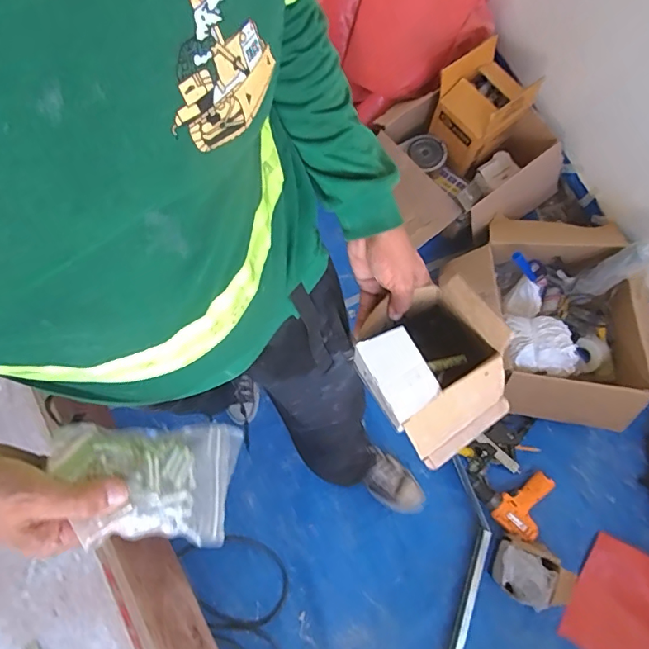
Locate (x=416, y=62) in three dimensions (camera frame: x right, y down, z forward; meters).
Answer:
(0.264, -0.753, 1.414)

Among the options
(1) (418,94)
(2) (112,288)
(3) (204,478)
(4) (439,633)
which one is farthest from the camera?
(1) (418,94)

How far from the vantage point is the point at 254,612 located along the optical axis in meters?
1.227

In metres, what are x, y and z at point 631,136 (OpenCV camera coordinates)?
(0.785, -0.481, 1.260)

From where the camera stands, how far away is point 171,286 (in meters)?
0.325

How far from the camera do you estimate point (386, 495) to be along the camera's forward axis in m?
1.219

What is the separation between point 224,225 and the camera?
0.326 metres

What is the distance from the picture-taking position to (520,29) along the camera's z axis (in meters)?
1.390

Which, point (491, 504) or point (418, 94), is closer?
point (491, 504)

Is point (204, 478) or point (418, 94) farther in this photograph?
point (418, 94)

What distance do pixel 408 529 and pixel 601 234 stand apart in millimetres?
937

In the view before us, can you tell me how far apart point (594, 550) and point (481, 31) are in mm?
1372

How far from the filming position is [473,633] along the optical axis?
1193 millimetres

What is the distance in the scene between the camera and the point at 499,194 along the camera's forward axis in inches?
60.54

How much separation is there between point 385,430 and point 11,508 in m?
1.054

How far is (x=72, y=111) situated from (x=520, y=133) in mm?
1443

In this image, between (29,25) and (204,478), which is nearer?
(29,25)

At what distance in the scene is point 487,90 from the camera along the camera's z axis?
1.337 meters

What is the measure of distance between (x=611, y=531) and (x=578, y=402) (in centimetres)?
33.8

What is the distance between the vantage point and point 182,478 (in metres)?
0.406

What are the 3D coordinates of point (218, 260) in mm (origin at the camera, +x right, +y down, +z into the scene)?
(-73, -44, 340)

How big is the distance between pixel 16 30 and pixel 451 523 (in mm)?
1313

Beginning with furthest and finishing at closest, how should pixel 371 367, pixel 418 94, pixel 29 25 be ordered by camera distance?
pixel 418 94 → pixel 371 367 → pixel 29 25
